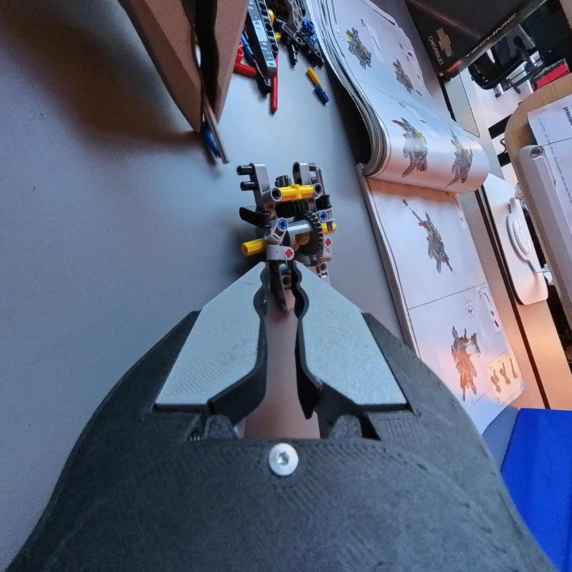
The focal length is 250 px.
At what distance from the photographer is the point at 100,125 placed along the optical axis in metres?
0.123

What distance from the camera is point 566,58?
1217 millimetres

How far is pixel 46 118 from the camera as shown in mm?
111

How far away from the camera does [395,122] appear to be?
8.83 inches

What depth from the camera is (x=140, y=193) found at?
0.126 metres

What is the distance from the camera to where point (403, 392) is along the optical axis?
0.067 metres

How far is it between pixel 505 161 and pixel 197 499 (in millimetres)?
2086

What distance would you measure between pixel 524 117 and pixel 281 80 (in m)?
0.331

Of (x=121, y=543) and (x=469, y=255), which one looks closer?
(x=121, y=543)

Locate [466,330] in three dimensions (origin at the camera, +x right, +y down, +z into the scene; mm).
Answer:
(191, 47, 267)

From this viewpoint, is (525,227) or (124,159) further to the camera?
(525,227)

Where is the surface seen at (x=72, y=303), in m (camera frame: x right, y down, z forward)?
(-0.089, 0.007, 0.102)

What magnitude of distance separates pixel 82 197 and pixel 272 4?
22.3 cm

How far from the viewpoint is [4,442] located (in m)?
0.084

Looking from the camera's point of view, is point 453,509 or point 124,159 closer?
point 453,509

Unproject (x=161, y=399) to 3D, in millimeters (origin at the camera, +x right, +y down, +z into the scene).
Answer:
(-32, 30, 64)

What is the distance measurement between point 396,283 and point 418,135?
0.141 m

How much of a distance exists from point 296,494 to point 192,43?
0.565 ft

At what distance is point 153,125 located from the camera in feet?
0.451

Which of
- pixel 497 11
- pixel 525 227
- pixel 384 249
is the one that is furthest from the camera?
pixel 525 227

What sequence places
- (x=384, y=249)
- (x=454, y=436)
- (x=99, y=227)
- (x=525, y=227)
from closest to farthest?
(x=454, y=436) < (x=99, y=227) < (x=384, y=249) < (x=525, y=227)

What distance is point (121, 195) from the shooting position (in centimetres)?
12.1

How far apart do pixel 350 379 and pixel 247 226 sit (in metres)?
0.114
